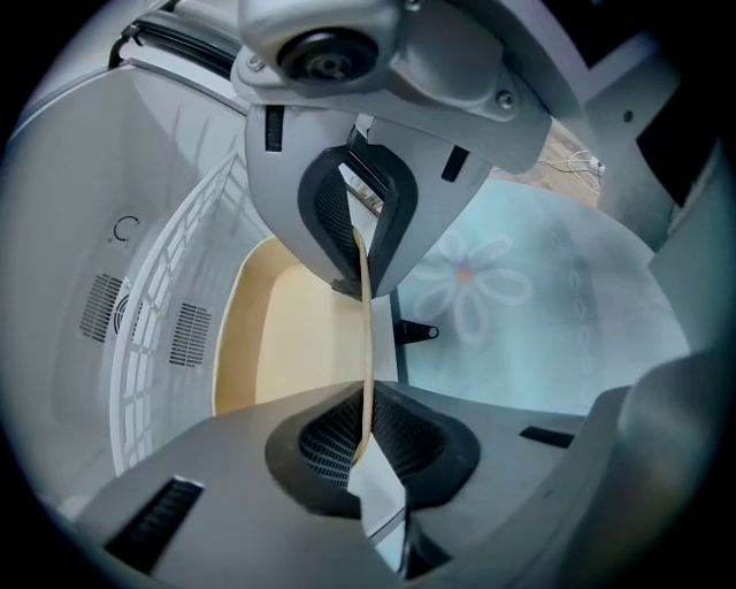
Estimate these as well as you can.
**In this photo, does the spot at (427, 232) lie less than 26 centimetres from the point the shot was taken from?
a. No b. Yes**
b

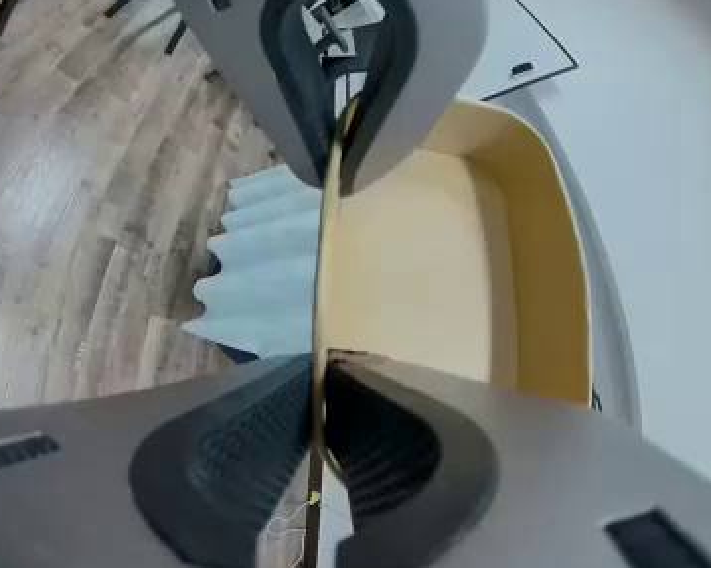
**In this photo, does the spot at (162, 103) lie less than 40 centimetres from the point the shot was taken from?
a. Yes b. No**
b

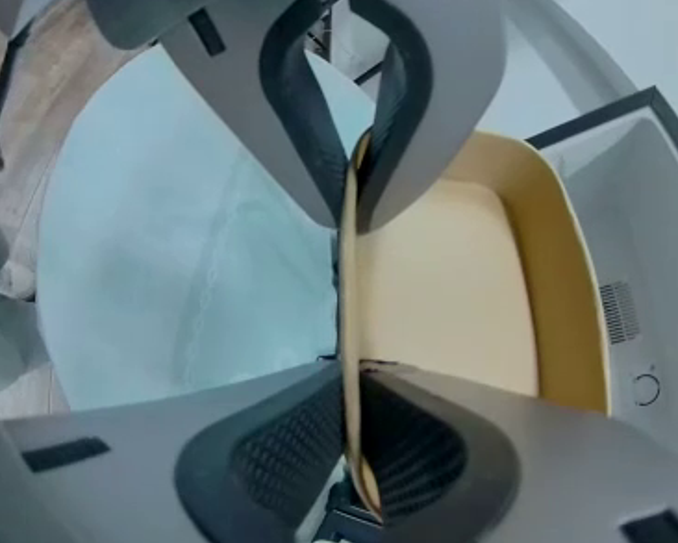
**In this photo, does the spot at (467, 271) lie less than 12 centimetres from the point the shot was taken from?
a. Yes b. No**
b

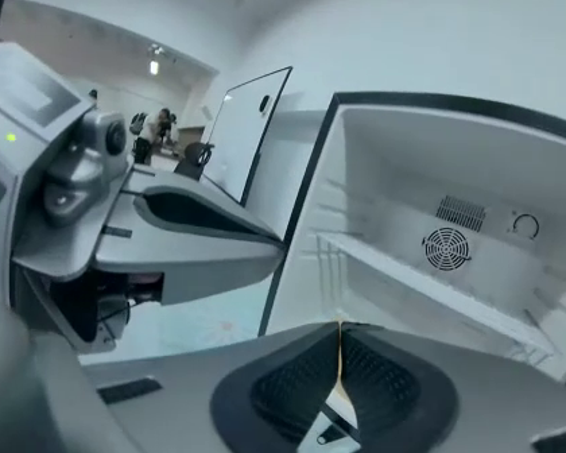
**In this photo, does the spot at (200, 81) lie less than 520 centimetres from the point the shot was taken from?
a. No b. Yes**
b

